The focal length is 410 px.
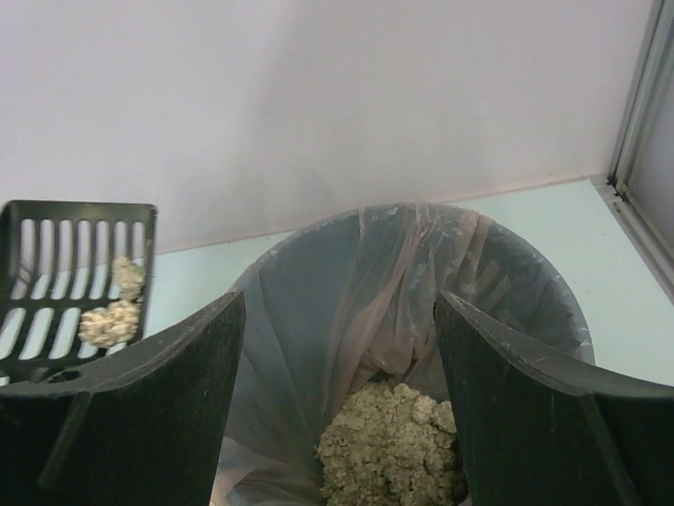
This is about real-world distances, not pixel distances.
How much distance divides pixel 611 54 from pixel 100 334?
2.209 feet

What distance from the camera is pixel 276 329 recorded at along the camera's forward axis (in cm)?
34.6

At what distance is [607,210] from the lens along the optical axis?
622 mm

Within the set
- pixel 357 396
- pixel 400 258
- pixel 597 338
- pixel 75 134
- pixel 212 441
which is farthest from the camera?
pixel 75 134

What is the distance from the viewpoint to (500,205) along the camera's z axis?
685mm

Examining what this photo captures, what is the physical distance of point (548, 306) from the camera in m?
0.25

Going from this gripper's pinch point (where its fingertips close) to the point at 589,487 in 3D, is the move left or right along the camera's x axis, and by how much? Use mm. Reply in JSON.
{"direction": "right", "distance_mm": 39}

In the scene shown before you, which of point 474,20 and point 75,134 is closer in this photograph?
point 474,20

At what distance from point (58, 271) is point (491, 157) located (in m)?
0.61

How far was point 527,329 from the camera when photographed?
27.7cm

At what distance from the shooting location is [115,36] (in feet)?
1.78

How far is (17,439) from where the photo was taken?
50 millimetres

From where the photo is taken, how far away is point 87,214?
0.27m

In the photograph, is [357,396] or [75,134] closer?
[357,396]

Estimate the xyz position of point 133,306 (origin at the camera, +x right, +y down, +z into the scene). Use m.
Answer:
(-0.125, 0.030, 0.245)

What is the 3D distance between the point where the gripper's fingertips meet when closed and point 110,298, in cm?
16.8

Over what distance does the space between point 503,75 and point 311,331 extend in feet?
1.50

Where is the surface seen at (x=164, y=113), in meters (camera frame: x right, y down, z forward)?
(-0.268, -0.216, 0.619)

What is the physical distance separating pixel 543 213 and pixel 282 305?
1.609 feet

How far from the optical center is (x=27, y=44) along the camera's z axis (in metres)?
0.55

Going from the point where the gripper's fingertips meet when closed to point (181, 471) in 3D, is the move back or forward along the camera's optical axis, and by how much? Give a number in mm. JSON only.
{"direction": "back", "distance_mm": 58}

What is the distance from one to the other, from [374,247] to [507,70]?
0.40m

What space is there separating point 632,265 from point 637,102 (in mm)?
239

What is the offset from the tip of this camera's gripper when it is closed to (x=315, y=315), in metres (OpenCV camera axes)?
(-0.022, 0.036, 0.216)

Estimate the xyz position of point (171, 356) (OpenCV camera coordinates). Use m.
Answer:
(-0.036, 0.021, 0.087)

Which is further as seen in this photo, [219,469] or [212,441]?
[219,469]

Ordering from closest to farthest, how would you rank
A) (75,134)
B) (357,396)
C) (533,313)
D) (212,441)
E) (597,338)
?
(212,441) → (533,313) → (357,396) → (597,338) → (75,134)
